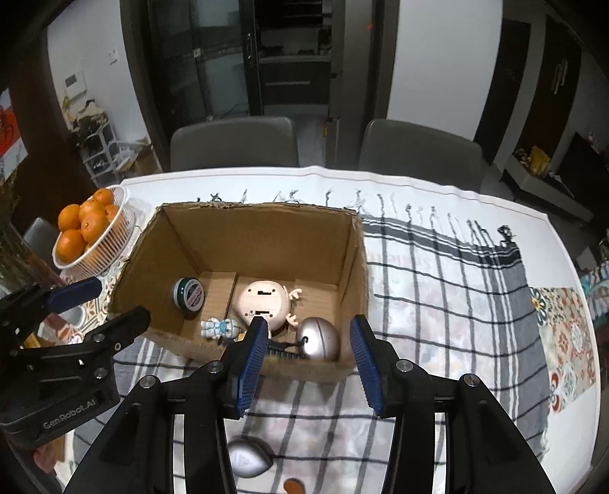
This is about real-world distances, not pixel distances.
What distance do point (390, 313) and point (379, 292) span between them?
37 mm

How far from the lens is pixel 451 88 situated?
82.7 centimetres

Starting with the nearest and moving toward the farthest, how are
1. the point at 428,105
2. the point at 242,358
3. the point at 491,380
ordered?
the point at 242,358, the point at 491,380, the point at 428,105

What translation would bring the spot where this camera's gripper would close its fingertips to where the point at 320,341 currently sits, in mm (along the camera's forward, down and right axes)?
(132, 56, 14)

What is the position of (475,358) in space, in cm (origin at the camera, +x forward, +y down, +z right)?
(26.7, 14.6, 25.6)

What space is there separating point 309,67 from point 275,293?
314.5 centimetres

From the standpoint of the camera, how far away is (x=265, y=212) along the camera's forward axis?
0.237 m

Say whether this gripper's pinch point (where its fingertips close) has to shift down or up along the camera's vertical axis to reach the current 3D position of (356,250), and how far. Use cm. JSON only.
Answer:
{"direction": "up", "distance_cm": 4.7}

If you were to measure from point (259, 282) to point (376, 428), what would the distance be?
0.806ft

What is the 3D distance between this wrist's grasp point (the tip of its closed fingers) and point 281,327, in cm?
18.0

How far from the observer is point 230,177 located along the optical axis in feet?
1.709

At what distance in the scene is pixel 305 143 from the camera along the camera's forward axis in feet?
6.740

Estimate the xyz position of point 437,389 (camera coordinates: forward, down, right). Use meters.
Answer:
(0.066, 0.046, 0.046)

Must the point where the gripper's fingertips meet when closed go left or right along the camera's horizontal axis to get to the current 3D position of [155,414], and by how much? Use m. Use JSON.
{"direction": "left", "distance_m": 0.051}

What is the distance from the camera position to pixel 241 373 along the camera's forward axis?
0.252 ft

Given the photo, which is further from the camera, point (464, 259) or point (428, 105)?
point (428, 105)

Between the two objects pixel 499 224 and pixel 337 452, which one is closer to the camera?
pixel 337 452

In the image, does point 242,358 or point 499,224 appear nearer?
point 242,358

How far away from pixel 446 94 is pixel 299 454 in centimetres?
152.8

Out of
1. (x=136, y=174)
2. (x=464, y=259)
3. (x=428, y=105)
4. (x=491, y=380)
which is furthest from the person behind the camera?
(x=136, y=174)

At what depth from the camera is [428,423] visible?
0.162 feet

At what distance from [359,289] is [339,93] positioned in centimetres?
147.3

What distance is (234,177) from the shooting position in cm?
52.1

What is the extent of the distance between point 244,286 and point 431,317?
284mm

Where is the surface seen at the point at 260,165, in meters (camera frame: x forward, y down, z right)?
(0.549, -0.243, -0.120)

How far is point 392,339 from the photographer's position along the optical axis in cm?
29.6

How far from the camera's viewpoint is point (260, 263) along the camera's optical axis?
12.42 inches
